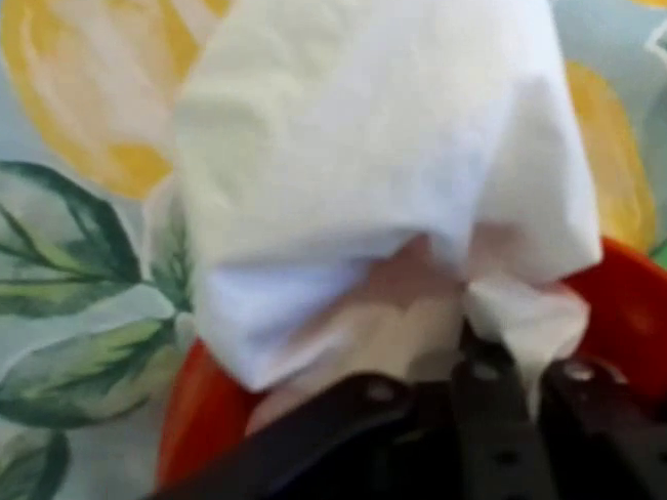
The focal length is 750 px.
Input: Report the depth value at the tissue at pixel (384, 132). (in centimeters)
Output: The depth is 13.7 centimeters.
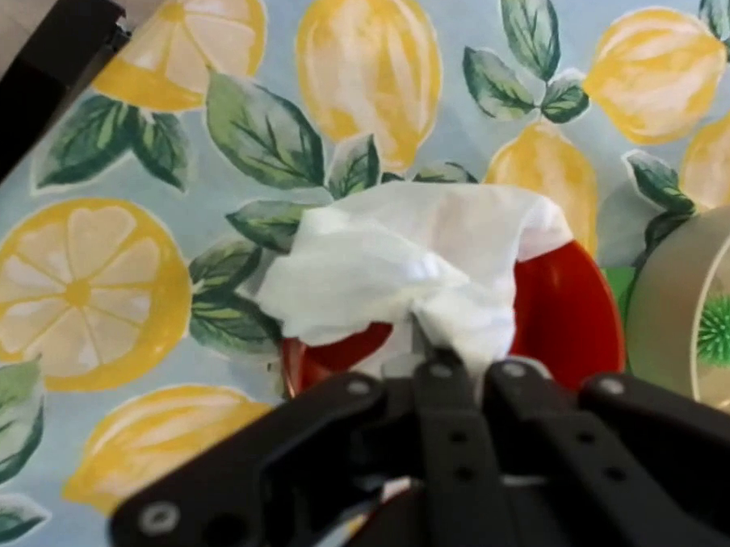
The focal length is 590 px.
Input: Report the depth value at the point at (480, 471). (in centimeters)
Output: The depth is 9.0 centimeters.
